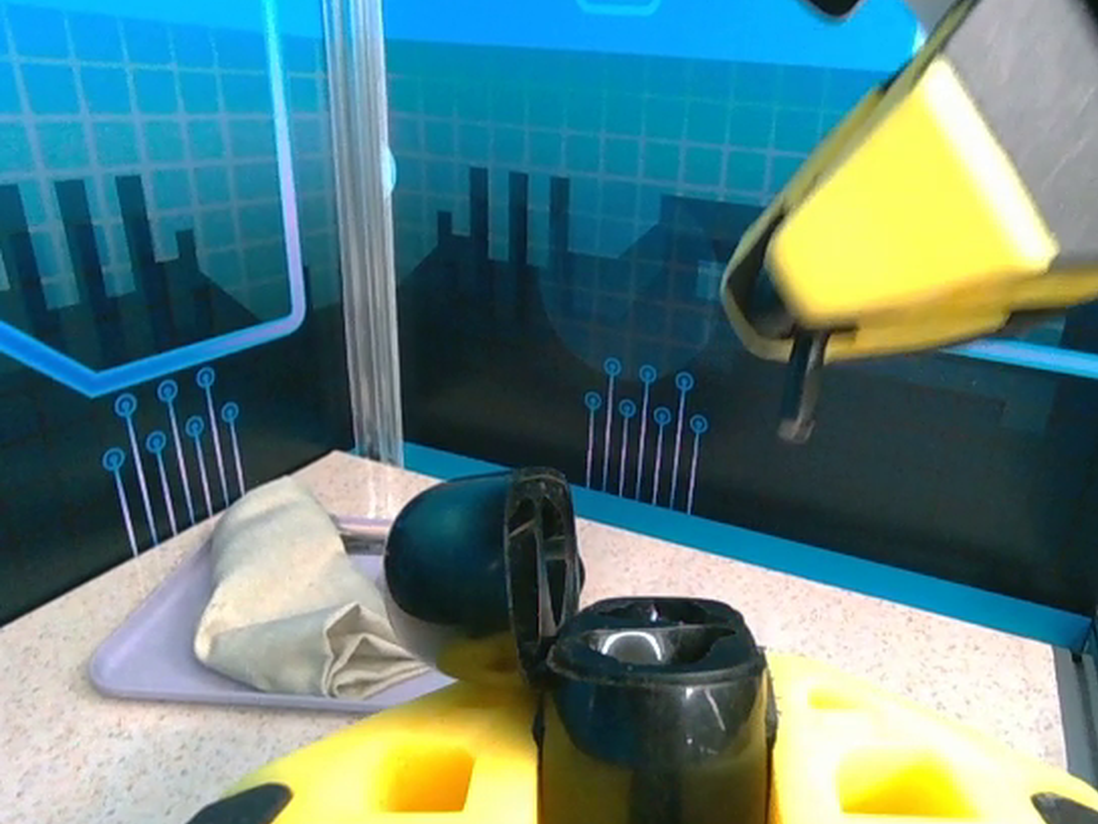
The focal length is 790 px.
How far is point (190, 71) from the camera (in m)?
0.603
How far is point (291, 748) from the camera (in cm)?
46.7
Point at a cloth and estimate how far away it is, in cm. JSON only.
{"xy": [293, 621], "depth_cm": 50.0}
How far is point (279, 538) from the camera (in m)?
0.598
